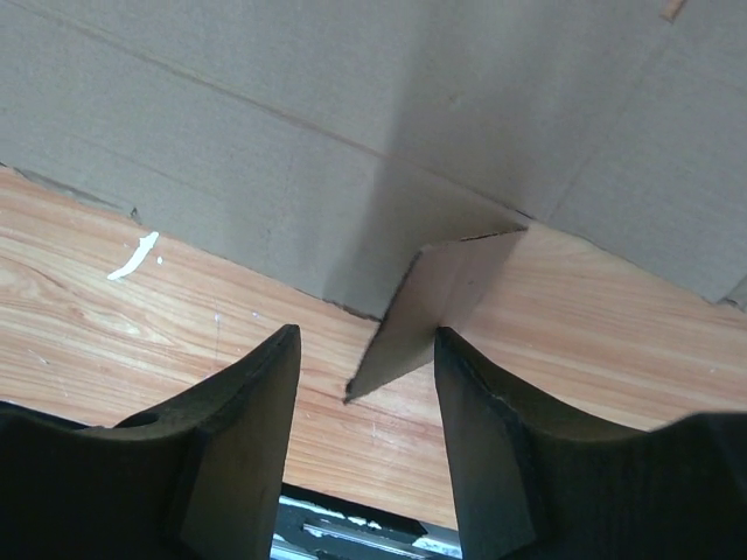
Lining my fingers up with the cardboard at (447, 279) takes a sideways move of 0.029 m to the right.
